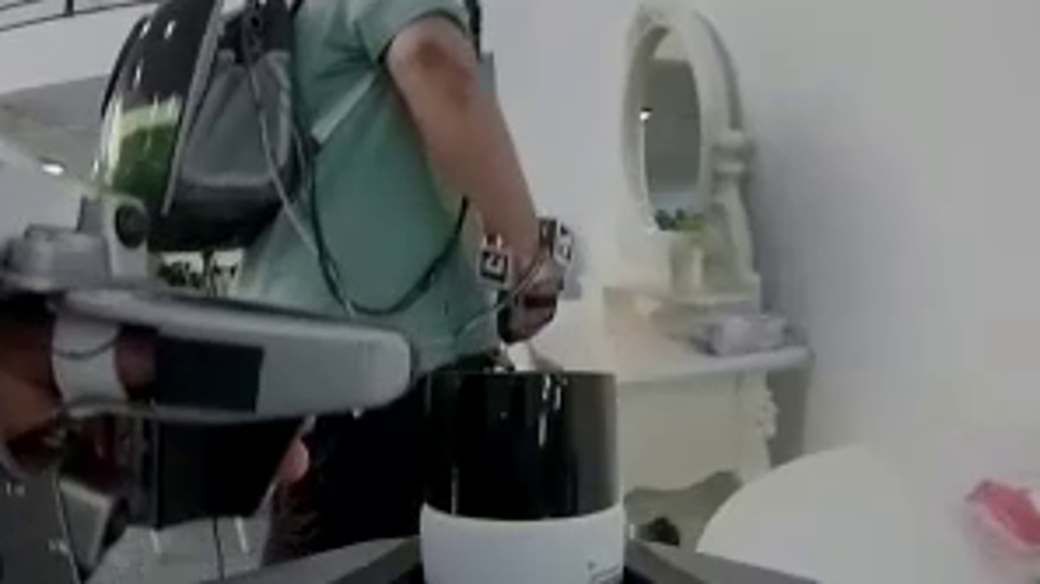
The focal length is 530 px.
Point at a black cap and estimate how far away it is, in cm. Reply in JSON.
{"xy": [516, 442], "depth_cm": 7.7}
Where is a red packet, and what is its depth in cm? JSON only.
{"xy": [1006, 512], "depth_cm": 28.1}
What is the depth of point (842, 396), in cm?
85.3
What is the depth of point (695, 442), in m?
0.895
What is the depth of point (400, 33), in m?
0.637
